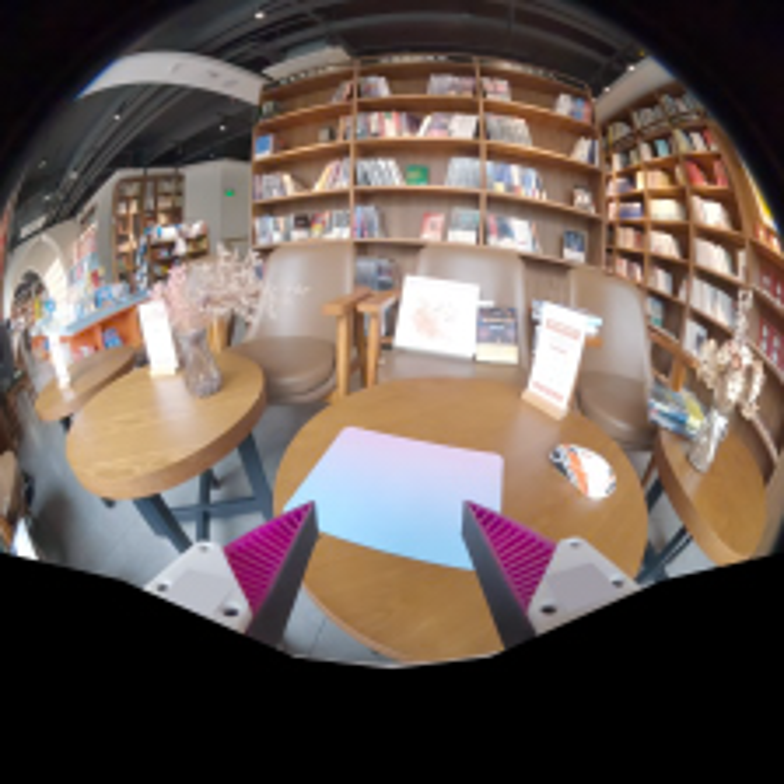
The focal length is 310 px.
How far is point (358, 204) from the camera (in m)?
1.858
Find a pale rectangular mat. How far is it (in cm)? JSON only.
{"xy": [393, 488], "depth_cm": 39.5}
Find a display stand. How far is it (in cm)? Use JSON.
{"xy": [442, 320], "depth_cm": 109.1}
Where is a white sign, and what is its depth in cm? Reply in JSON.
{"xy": [561, 355], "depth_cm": 52.7}
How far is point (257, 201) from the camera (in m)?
1.798
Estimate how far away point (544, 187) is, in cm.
161.1
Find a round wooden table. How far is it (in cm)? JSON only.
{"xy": [491, 421], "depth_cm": 54.3}
